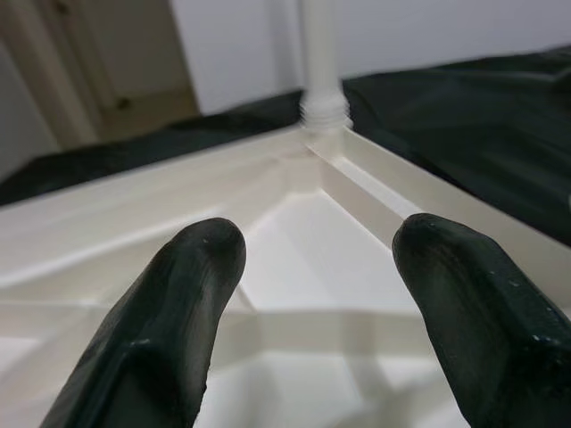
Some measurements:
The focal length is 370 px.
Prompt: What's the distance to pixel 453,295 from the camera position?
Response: I'd say 0.073 meters.

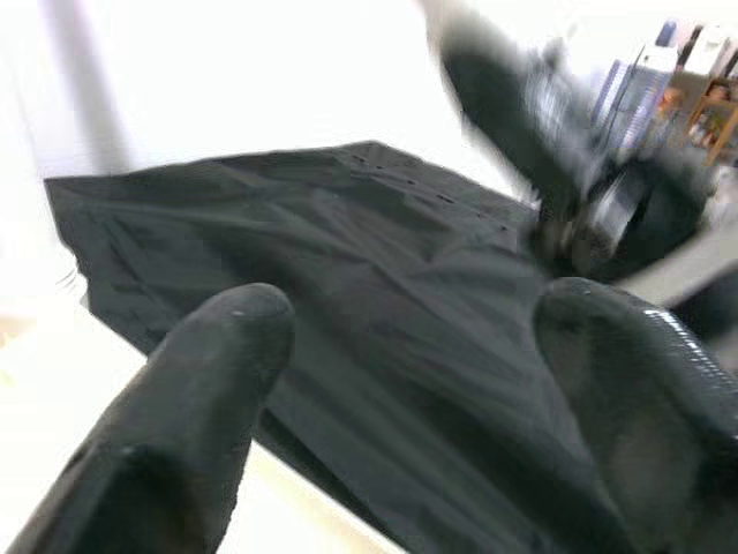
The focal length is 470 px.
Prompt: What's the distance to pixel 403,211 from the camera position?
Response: I'd say 0.595 meters.

